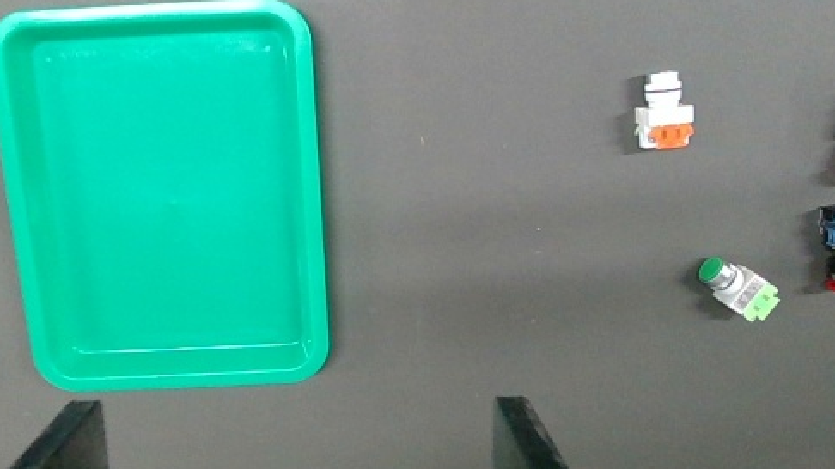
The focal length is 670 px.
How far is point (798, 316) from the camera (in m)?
0.61
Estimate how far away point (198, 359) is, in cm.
60.6
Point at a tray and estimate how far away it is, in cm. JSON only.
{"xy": [158, 193], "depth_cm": 58.5}
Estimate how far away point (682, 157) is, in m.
0.58
